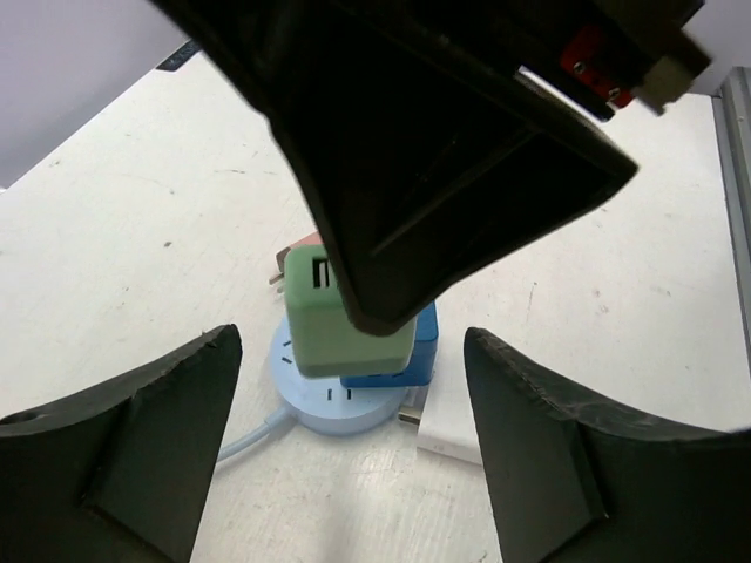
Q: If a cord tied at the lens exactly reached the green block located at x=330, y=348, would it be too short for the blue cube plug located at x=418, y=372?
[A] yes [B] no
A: A
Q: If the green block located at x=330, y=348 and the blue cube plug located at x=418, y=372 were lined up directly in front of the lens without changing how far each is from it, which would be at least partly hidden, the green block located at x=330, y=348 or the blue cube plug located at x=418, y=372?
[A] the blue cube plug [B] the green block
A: A
